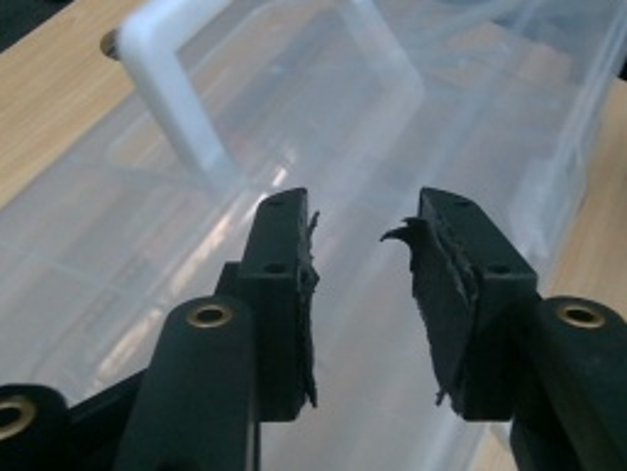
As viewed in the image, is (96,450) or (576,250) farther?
(576,250)

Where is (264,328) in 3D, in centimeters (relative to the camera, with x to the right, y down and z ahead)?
(-0.8, 1.4, 8.3)

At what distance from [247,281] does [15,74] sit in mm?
509

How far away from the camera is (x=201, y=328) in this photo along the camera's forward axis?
0.236ft

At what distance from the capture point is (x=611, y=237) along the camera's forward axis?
0.438 m

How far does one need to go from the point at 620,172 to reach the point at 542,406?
480 millimetres

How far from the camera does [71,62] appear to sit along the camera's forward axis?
50.3cm

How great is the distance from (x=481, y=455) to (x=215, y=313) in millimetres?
326

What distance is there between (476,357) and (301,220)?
4.1cm

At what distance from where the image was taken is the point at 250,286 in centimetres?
8.1

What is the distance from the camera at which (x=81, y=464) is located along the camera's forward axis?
6.5 centimetres

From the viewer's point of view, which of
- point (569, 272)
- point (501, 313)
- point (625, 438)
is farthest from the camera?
point (569, 272)

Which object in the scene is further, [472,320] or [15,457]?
[472,320]

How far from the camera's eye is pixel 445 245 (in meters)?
0.094

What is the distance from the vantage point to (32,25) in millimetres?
1481

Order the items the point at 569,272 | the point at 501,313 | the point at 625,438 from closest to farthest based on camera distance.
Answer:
the point at 625,438 → the point at 501,313 → the point at 569,272

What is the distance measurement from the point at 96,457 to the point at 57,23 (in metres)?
0.567

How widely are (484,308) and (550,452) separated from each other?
0.070 feet

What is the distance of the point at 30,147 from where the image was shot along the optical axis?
449 mm

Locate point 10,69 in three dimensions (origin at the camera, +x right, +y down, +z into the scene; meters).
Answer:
(-0.278, -0.153, 0.492)

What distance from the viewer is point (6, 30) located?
1.462 m

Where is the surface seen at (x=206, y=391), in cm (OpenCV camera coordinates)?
(-1.2, 1.8, 6.0)

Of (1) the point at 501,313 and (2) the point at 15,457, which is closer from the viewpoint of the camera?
(2) the point at 15,457
